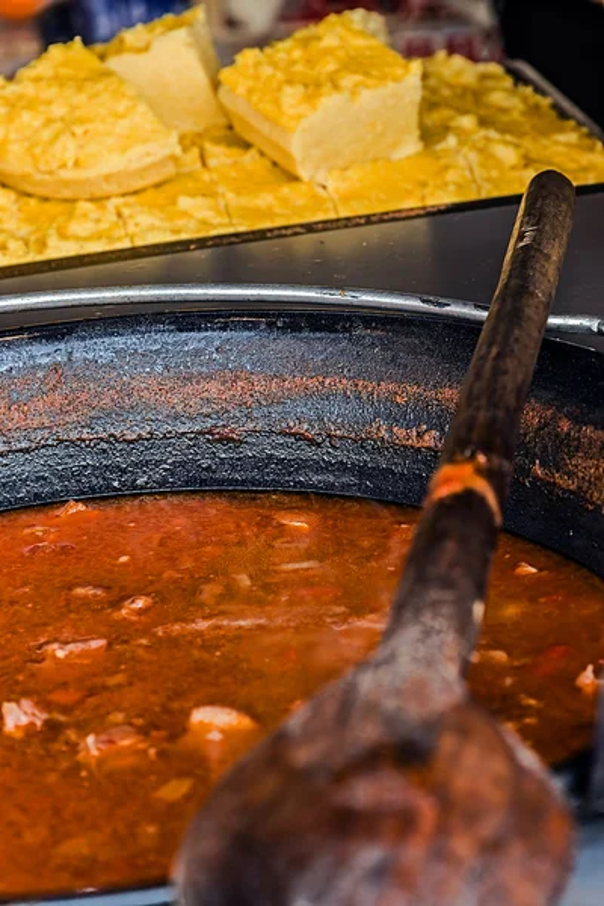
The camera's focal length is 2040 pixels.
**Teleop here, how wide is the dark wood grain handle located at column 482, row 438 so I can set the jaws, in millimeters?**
About 29 millimeters.

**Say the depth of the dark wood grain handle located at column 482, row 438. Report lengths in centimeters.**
About 90.4 centimeters.

